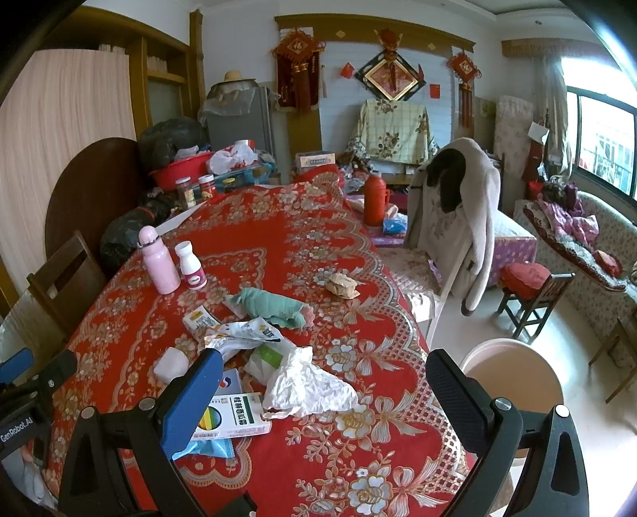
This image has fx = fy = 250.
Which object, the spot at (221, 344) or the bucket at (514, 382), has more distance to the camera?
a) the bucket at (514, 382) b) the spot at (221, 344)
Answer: a) the bucket at (514, 382)
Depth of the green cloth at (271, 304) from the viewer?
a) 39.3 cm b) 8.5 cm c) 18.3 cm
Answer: a) 39.3 cm
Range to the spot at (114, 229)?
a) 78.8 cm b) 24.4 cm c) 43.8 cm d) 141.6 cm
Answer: a) 78.8 cm
